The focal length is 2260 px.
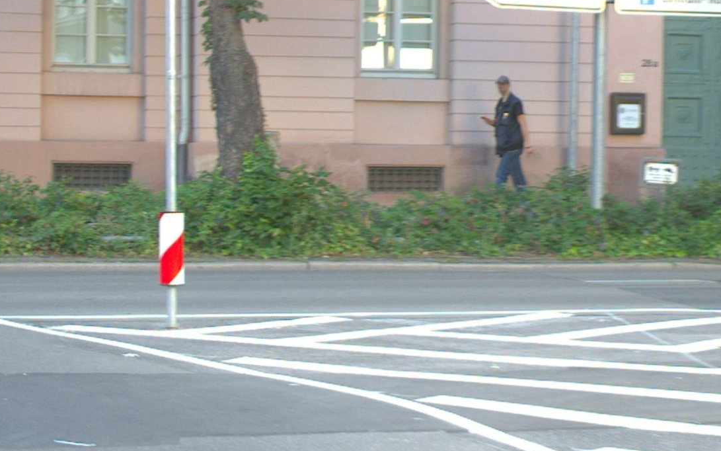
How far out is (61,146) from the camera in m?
29.3

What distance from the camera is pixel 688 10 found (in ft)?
82.6

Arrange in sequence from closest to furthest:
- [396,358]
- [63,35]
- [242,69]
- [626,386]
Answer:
[626,386] → [396,358] → [242,69] → [63,35]

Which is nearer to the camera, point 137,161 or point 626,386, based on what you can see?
point 626,386

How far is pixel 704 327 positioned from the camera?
15709 mm

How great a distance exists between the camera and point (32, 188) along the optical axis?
80.1 ft

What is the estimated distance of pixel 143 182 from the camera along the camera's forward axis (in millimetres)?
25638

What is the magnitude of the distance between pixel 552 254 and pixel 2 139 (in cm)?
845

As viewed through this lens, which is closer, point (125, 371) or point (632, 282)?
point (125, 371)

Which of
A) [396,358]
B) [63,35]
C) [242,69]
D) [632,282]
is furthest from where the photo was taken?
[63,35]

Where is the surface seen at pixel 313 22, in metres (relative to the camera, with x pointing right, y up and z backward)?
(-0.61, 2.62, -29.45)

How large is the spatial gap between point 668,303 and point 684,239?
757 cm

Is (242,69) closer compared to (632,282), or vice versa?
(632,282)

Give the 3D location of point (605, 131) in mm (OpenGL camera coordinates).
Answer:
(3293, 1246, -30376)

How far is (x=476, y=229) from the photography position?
2442cm

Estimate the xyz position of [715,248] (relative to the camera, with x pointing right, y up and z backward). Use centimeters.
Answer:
(388, -25, -2462)

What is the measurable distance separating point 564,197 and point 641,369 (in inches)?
510

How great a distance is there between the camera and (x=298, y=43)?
29441 mm

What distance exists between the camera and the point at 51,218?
80.0 feet

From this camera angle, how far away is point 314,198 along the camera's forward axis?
23.9 m

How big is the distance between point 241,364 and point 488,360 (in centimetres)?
151

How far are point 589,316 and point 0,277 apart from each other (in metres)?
5.75

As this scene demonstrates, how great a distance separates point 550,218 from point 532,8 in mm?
5238
